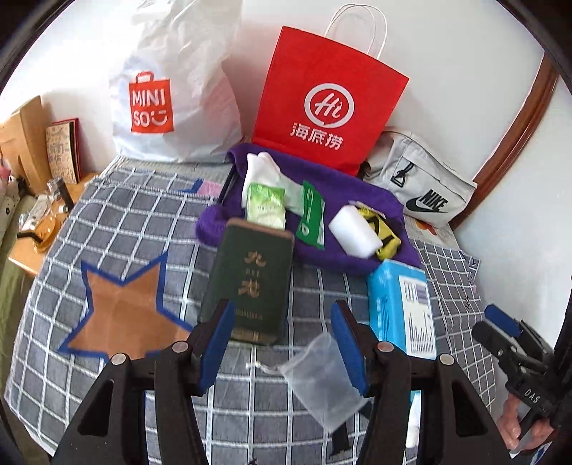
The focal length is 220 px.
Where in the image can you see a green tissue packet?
(266, 209)

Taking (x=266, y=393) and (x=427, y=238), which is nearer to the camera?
(x=266, y=393)

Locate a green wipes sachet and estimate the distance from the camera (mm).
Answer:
[311,218], 342 mm

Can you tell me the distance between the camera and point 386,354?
0.07m

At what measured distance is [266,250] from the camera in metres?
0.23

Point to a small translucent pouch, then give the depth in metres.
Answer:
[321, 379], 0.224 metres

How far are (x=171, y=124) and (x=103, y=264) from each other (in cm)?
21.9

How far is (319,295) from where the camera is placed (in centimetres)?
28.7

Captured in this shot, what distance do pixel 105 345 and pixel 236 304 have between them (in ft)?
0.55

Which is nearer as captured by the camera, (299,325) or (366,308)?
(299,325)

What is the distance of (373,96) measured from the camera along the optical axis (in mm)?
285

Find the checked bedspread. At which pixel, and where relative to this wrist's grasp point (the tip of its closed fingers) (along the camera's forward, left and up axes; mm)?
(118,221), offset (124, 241, 74)

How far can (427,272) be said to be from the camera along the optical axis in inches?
14.84

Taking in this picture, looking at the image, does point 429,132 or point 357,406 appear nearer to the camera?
point 357,406

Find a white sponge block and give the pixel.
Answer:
(354,230)

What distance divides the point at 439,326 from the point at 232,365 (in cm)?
35.5

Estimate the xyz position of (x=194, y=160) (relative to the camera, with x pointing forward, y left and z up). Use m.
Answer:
(0.340, 0.154, 0.153)

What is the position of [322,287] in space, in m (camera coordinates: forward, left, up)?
(0.295, -0.054, -0.054)

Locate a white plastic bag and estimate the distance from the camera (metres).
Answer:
[171, 89], 0.209 metres

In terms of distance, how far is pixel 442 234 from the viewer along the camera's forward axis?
51.3cm

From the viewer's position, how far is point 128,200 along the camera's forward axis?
27.6 cm

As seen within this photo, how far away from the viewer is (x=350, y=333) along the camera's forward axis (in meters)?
0.08

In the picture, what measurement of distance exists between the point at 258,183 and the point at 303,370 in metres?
0.26
